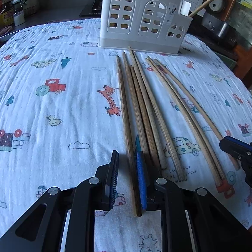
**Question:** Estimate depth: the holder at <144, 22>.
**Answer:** about 0.198 m

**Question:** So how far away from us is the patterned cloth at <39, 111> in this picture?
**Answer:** about 0.138 m

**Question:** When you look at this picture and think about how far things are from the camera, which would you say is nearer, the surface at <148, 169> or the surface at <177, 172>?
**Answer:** the surface at <148, 169>

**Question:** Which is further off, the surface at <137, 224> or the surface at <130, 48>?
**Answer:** the surface at <130, 48>

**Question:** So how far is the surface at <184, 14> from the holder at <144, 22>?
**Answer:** about 0.123 m

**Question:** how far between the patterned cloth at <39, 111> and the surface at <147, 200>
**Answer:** about 0.150 m

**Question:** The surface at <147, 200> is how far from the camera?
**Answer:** about 0.064 m

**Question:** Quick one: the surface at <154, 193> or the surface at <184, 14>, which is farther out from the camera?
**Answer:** the surface at <184, 14>

